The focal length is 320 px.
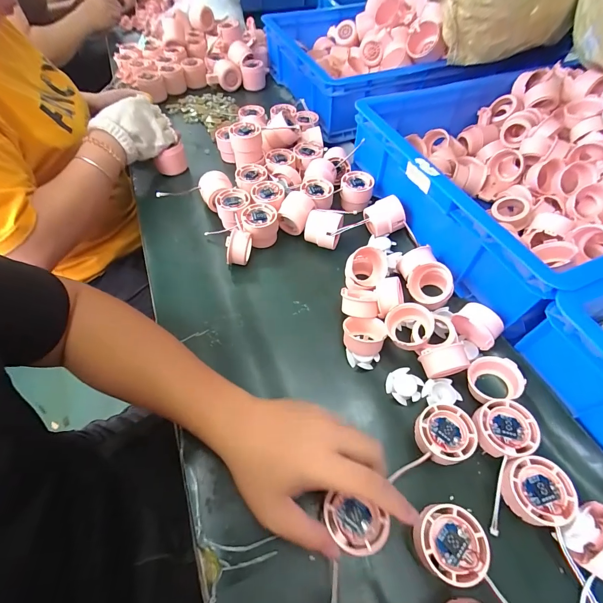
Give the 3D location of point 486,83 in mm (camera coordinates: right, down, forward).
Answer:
(331, -390, 571)

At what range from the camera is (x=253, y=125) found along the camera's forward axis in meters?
0.536

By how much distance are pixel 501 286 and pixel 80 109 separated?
75.4 centimetres

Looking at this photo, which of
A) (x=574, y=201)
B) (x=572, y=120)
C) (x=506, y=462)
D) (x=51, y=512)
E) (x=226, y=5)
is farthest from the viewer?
(x=226, y=5)

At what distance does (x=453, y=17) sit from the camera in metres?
0.546

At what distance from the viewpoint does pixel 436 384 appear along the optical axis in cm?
37.2

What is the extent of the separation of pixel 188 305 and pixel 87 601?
301 millimetres

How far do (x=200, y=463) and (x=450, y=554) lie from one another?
0.785 ft

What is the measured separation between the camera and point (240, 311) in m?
0.425

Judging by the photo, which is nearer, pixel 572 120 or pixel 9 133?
pixel 9 133

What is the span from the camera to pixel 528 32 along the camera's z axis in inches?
22.68

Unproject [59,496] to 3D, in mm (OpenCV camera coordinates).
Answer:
(-207, 167, 273)

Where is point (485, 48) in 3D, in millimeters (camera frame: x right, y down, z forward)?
(335, -461, 582)

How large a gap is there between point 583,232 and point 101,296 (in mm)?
587

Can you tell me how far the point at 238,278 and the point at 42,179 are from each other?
35.9 centimetres

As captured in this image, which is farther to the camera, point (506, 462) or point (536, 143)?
point (536, 143)

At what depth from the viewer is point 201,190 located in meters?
0.539

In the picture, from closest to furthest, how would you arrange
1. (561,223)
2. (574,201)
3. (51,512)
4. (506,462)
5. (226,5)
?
(51,512) < (506,462) < (561,223) < (574,201) < (226,5)

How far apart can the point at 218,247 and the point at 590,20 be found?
0.730 metres

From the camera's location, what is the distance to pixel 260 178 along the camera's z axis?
534 mm

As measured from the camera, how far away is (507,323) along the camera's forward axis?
1.248 feet

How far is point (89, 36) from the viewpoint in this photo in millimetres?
1154

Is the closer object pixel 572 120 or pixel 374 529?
pixel 374 529
